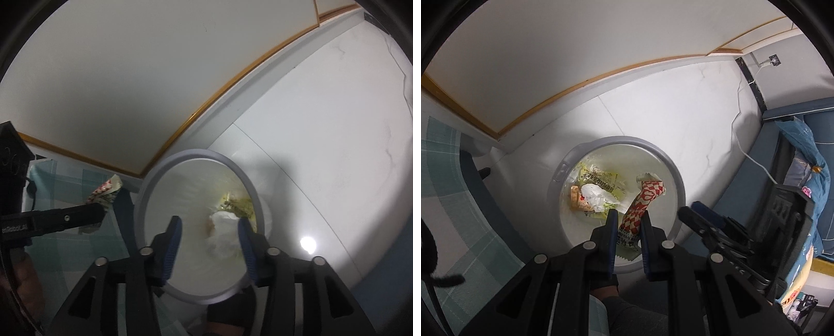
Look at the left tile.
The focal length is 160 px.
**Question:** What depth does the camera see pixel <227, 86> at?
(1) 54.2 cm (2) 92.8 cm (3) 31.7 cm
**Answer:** 3

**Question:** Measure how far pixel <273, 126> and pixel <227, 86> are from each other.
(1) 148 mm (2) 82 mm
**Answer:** 1

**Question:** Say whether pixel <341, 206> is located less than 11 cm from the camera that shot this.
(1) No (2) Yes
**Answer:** 1

